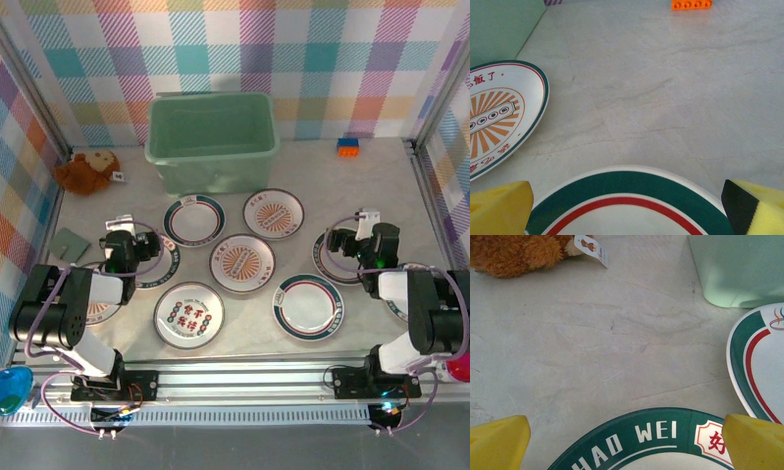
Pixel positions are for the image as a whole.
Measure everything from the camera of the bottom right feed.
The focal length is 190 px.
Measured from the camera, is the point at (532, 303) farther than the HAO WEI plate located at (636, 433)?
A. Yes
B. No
A. Yes
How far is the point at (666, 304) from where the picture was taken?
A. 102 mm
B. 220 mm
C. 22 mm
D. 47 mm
B. 220 mm
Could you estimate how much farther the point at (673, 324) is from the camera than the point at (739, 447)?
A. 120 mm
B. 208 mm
A. 120 mm
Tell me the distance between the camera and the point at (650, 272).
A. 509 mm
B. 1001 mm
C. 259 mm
C. 259 mm
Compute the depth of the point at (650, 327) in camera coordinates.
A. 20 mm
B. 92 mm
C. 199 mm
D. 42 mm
C. 199 mm
